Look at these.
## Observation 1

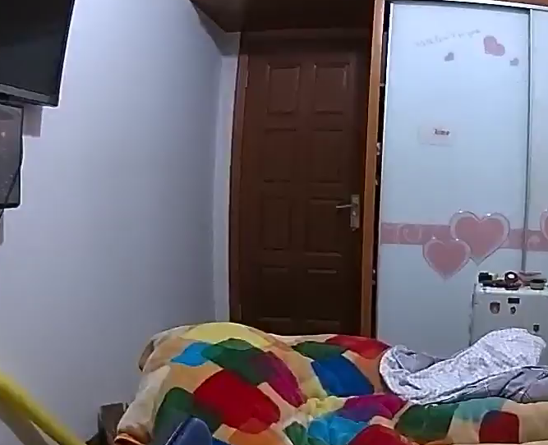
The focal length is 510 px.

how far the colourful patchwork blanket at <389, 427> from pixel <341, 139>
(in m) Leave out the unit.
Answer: 2.25
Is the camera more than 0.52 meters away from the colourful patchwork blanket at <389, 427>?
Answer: Yes.
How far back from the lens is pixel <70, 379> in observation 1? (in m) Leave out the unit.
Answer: 1.68
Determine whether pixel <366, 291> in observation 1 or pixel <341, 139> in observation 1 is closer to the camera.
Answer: pixel <366, 291> in observation 1
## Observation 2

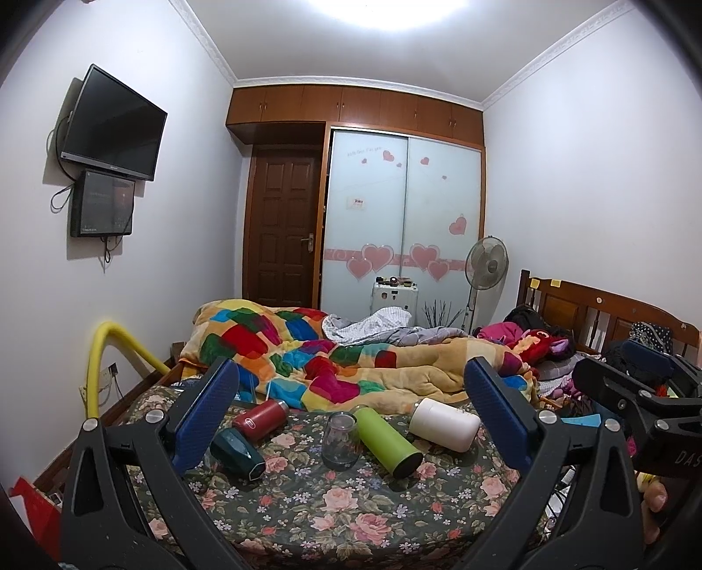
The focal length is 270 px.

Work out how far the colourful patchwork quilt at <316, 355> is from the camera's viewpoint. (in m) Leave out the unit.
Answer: 1.00
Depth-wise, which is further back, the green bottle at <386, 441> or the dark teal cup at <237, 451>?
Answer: green bottle
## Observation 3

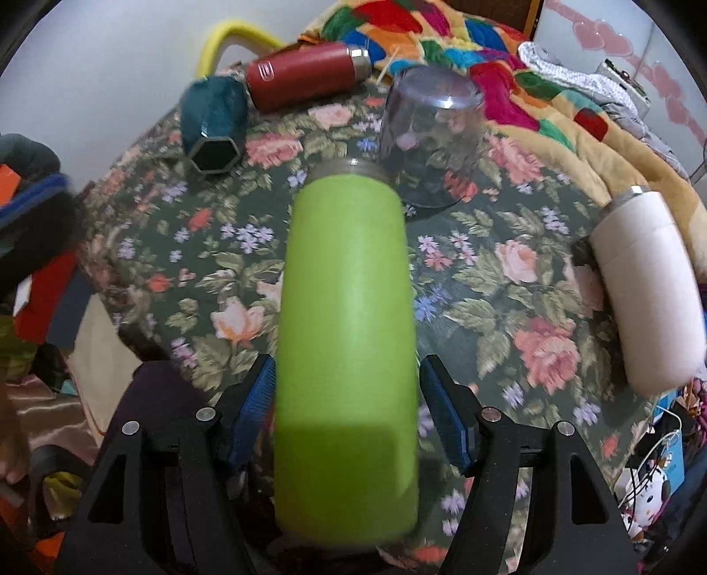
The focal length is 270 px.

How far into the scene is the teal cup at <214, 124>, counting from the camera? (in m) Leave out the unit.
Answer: 0.17
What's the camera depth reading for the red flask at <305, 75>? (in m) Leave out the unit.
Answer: 0.20
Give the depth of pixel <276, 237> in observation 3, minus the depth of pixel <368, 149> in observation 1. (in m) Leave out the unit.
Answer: -2.11
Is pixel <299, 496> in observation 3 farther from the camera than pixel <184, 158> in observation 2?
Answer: No.
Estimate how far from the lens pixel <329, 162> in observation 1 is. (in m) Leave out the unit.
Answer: 3.00
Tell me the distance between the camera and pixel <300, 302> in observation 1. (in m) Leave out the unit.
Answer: 3.07
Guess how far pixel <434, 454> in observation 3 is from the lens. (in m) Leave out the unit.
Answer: 0.13
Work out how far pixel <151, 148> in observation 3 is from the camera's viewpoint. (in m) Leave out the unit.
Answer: 0.30
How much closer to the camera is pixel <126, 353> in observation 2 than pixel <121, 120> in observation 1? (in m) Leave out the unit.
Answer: 0.99
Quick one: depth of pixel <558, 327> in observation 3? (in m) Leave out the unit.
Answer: 0.14
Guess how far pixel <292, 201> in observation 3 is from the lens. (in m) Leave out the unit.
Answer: 0.19
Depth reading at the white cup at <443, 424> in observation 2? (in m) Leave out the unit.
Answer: 0.44
